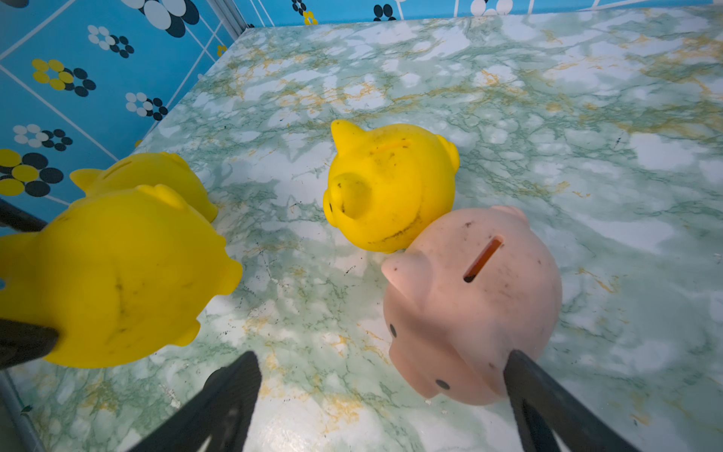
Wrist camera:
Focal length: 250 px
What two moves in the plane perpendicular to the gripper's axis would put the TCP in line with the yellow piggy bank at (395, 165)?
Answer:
0.013 meters to the right; 0.039 meters up.
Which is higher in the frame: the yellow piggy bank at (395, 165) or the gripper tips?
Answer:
The yellow piggy bank at (395, 165).
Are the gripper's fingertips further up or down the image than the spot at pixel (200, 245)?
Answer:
Down.
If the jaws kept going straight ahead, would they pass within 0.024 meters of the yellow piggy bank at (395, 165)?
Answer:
No.
